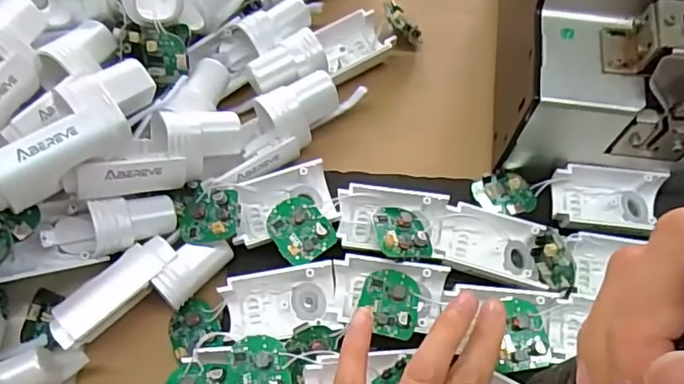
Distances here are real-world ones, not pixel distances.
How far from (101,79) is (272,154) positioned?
3.76 inches

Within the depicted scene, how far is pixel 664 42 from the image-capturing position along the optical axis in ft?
0.865

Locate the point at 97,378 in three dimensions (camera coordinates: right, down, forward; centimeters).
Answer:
(-12.8, 9.7, 28.7)

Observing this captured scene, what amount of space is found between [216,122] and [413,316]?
144 mm

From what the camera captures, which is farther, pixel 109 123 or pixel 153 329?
pixel 153 329

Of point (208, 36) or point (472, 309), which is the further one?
point (208, 36)

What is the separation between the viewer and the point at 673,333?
12.6cm

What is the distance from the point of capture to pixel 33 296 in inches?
11.91

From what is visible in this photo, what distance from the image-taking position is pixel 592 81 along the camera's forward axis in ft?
0.913

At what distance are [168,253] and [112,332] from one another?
0.186 ft

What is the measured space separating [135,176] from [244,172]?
60mm

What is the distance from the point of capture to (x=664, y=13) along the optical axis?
269 millimetres

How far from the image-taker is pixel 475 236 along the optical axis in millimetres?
314

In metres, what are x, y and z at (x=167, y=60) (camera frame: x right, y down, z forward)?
(-0.099, -0.073, 0.327)

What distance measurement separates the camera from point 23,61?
0.932 feet

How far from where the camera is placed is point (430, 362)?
0.734 ft

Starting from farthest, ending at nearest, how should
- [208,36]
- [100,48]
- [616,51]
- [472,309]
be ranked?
1. [208,36]
2. [100,48]
3. [616,51]
4. [472,309]

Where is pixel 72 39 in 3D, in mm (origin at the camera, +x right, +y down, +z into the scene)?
(-144, -80, 308)

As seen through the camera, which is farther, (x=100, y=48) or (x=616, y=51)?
(x=100, y=48)

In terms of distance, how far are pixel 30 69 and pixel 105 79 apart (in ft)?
0.160

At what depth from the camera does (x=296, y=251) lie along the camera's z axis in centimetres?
28.9

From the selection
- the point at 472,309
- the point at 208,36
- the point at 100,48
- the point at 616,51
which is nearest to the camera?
the point at 472,309

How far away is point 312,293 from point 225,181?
7.7 centimetres
